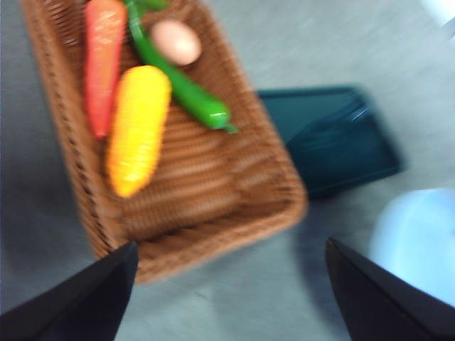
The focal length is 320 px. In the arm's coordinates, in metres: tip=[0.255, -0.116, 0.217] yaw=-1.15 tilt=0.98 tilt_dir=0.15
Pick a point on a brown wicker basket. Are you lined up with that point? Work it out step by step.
Brown wicker basket: at (212, 234)
Spot straight below the gripper: (148, 321)
Gap right in the image: about 0.036 m
Gap up in the image: about 0.061 m
Image right, in the arm's axes = (cos(yaw), sin(yaw)) = (cos(-1.15), sin(-1.15)) = (0.408, -0.913)
Image up, in the arm's axes = (-sin(yaw), cos(yaw)) = (0.913, 0.408)
Move = gap right * image right + gap up * image up = 0.036 * (0.408, -0.913) + 0.061 * (0.913, 0.408) = (0.070, -0.008) m
Goal = tip + move = (0.255, -0.116) + (0.070, -0.008) = (0.325, -0.124) m
Distance to move = sqrt(0.070^2 + (-0.008)^2) = 0.070 m
Lined up (within 0.02 m)? 0.070 >= 0.02, so no
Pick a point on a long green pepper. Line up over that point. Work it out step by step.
Long green pepper: at (185, 89)
Spot straight below the gripper: (148, 321)
Gap right in the image: about 0.000 m
Gap up in the image: about 0.225 m
Image right, in the arm's axes = (cos(yaw), sin(yaw)) = (cos(-1.15), sin(-1.15)) = (0.408, -0.913)
Image up, in the arm's axes = (-sin(yaw), cos(yaw)) = (0.913, 0.408)
Move = gap right * image right + gap up * image up = 0.000 * (0.408, -0.913) + 0.225 * (0.913, 0.408) = (0.205, 0.092) m
Goal = tip + move = (0.255, -0.116) + (0.205, 0.092) = (0.460, -0.024) m
Distance to move = sqrt(0.205^2 + 0.092^2) = 0.225 m
Lined up before the move (within 0.02 m)? 0.225 >= 0.02, so no
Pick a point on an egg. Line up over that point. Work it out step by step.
Egg: at (176, 40)
Spot straight below the gripper: (148, 321)
Gap right in the image: about -0.019 m, ignoring height (the point only appears right of the landing spot because of the viewpoint)
Gap up in the image: about 0.281 m
Image right, in the arm's axes = (cos(yaw), sin(yaw)) = (cos(-1.15), sin(-1.15)) = (0.408, -0.913)
Image up, in the arm's axes = (-sin(yaw), cos(yaw)) = (0.913, 0.408)
Move = gap right * image right + gap up * image up = -0.019 * (0.408, -0.913) + 0.281 * (0.913, 0.408) = (0.249, 0.132) m
Goal = tip + move = (0.255, -0.116) + (0.249, 0.132) = (0.504, 0.016) m
Distance to move = sqrt(0.249^2 + 0.132^2) = 0.282 m
Lined up before the move (within 0.02 m)? 0.282 >= 0.02, so no
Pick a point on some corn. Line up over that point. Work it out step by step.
Corn: at (139, 128)
Spot straight below the gripper: (148, 321)
Gap right in the image: about -0.040 m
Gap up in the image: about 0.146 m
Image right, in the arm's axes = (cos(yaw), sin(yaw)) = (cos(-1.15), sin(-1.15)) = (0.408, -0.913)
Image up, in the arm's axes = (-sin(yaw), cos(yaw)) = (0.913, 0.408)
Move = gap right * image right + gap up * image up = -0.040 * (0.408, -0.913) + 0.146 * (0.913, 0.408) = (0.117, 0.096) m
Goal = tip + move = (0.255, -0.116) + (0.117, 0.096) = (0.372, -0.020) m
Distance to move = sqrt(0.117^2 + 0.096^2) = 0.151 m
Lined up before the move (within 0.02 m)? 0.151 >= 0.02, so no
